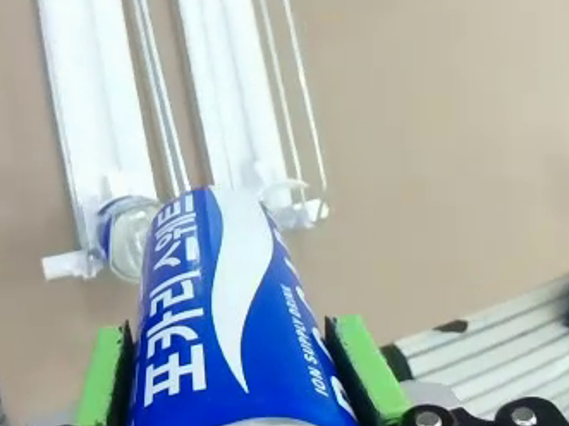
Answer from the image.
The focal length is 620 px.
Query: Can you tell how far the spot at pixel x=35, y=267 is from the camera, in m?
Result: 0.472 m
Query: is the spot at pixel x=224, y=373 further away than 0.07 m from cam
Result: yep
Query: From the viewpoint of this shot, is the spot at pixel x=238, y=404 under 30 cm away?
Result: yep
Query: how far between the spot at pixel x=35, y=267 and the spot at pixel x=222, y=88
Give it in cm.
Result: 21.6 cm
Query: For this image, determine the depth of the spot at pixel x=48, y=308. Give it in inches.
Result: 18.8 in
